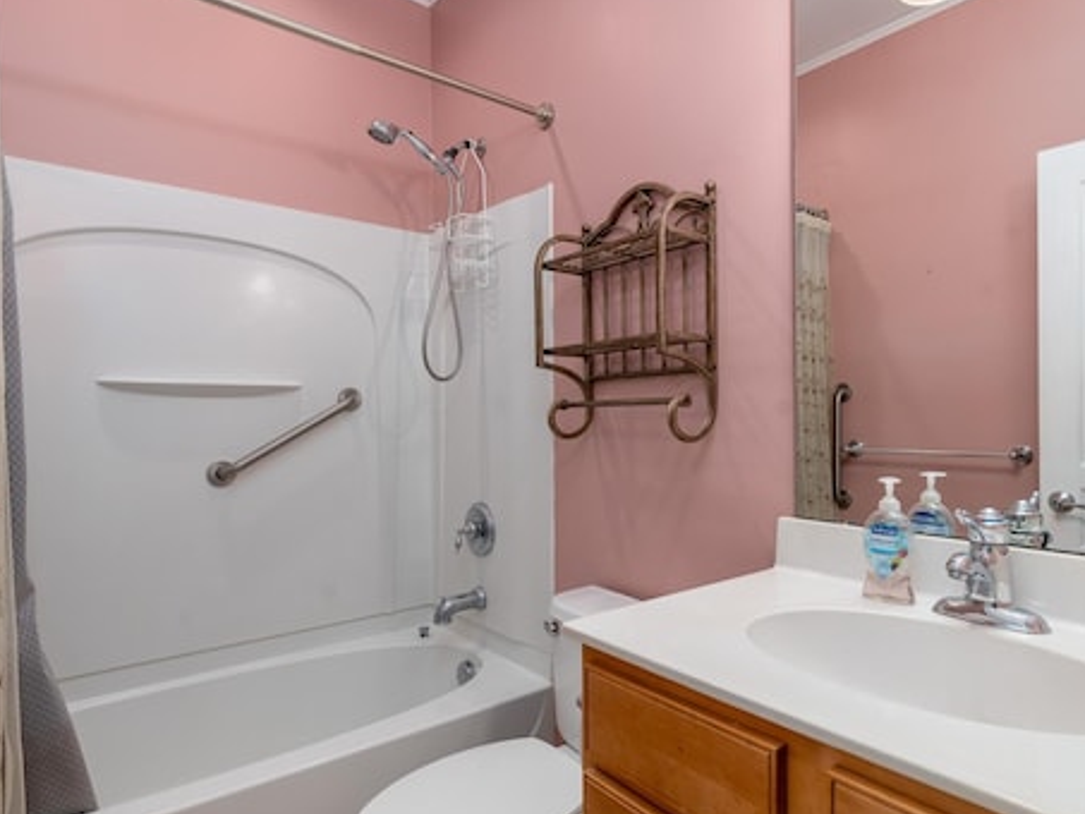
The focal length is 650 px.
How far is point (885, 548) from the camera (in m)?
1.058
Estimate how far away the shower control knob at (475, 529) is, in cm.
211.5
